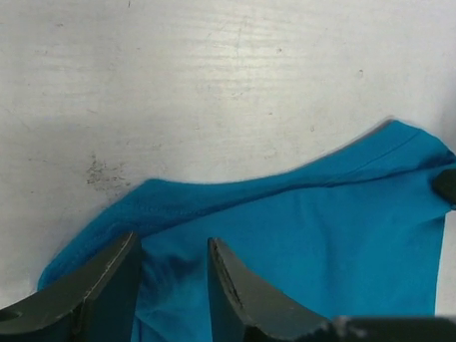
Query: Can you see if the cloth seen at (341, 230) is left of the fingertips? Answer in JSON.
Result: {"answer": false}
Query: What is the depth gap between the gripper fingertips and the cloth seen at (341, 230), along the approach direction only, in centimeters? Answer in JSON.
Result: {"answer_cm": 4.2}
